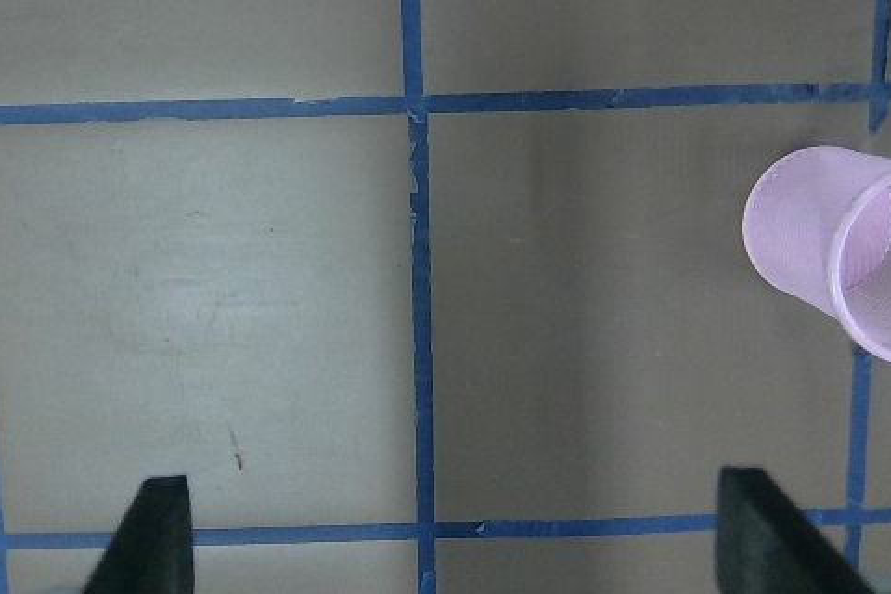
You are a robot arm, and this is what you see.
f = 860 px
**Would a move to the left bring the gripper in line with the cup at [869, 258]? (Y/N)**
N

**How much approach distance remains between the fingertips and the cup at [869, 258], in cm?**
29.6 centimetres

